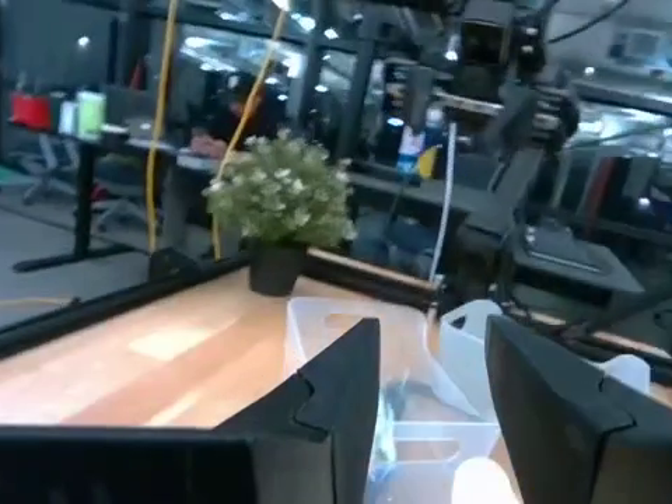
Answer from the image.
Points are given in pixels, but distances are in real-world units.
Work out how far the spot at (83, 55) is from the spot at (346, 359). ~4628 mm.
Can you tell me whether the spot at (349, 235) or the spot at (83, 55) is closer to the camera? The spot at (349, 235).
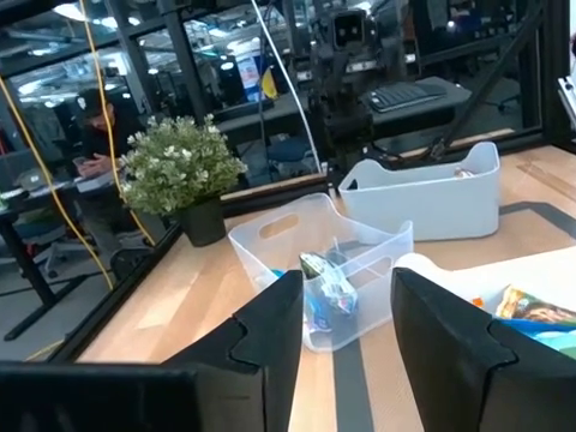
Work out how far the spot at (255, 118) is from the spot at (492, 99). ~632 mm.
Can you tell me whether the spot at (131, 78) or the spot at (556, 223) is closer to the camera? The spot at (556, 223).
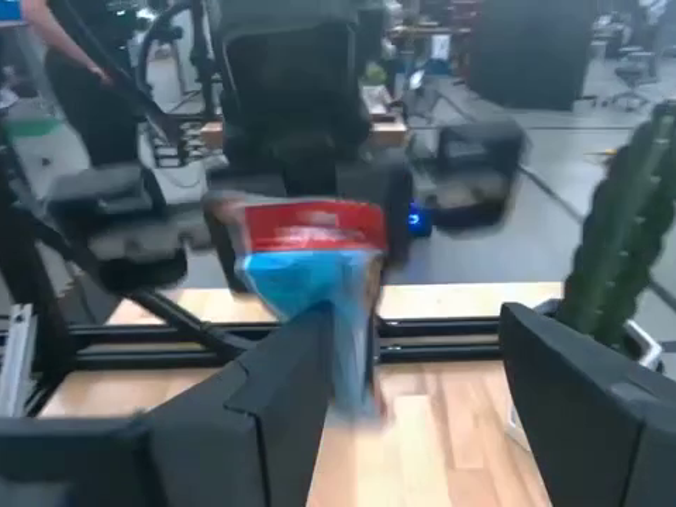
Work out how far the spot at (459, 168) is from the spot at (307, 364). ~138 mm.
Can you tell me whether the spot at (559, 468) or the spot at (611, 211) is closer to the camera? The spot at (559, 468).
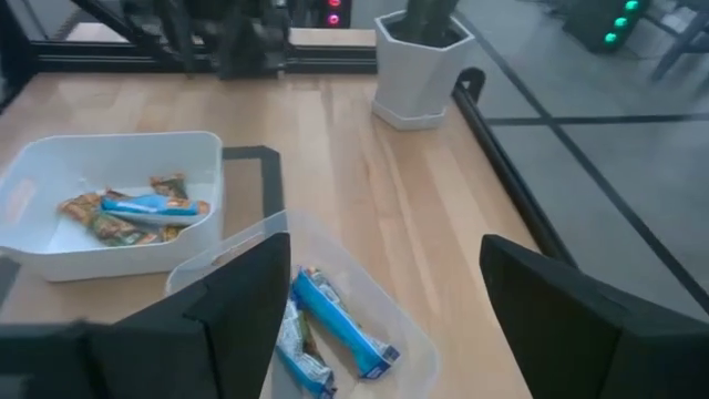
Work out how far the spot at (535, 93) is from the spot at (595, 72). ~682 mm.
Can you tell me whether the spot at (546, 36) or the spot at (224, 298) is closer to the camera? The spot at (224, 298).
